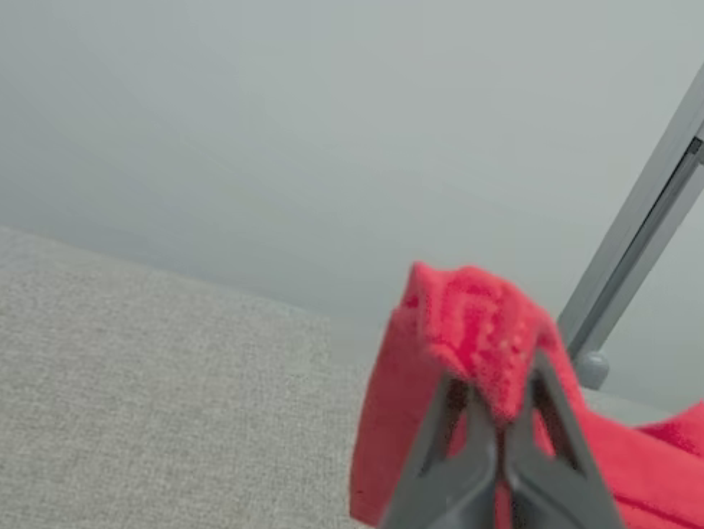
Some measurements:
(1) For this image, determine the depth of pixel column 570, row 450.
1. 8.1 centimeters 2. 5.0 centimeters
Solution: 1
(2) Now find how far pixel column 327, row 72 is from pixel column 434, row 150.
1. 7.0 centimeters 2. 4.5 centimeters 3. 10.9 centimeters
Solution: 3
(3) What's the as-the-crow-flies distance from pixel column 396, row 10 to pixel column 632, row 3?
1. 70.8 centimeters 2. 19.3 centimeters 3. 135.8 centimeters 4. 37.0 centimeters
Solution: 2
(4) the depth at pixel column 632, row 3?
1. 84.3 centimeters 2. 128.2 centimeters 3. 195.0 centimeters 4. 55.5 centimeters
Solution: 4
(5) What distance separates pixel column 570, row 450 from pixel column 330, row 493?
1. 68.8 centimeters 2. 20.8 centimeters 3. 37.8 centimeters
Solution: 2
